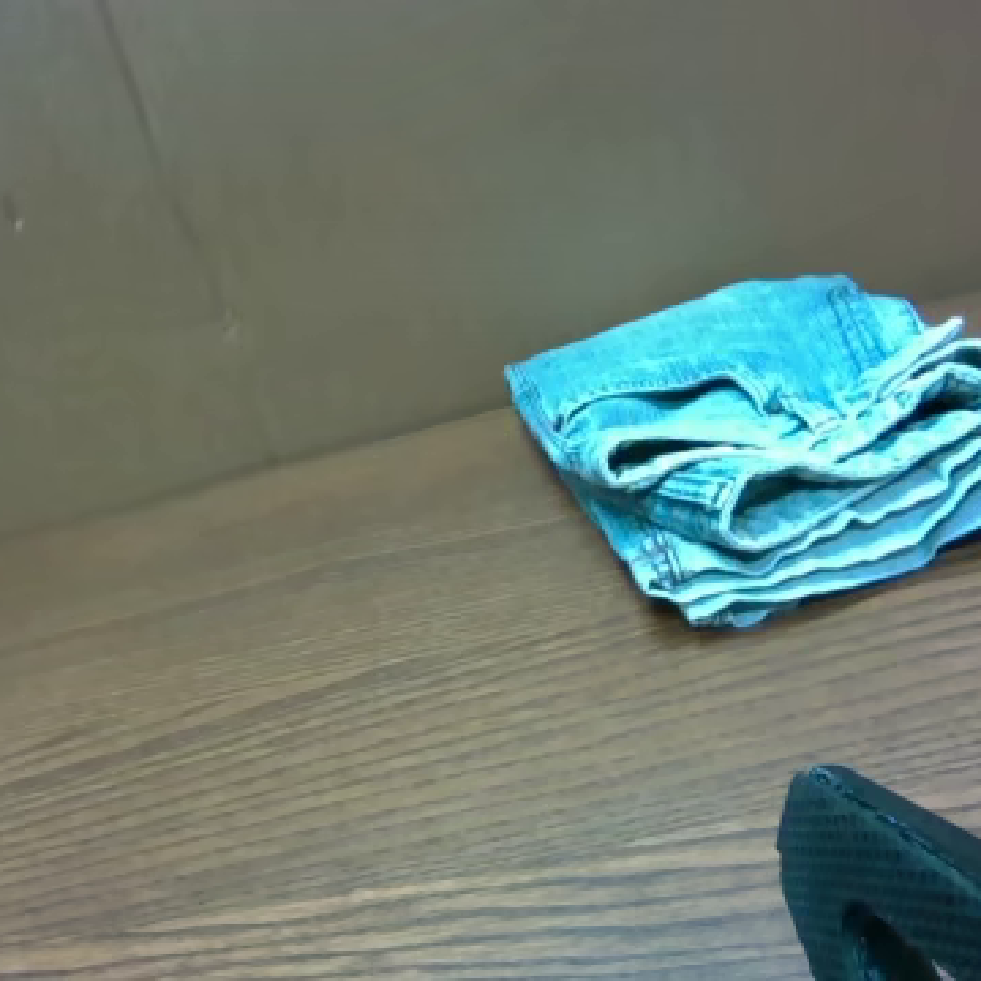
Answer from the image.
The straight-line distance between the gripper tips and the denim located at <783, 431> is 37 cm.
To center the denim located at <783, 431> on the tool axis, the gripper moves 19 cm to the right and 7 cm down.
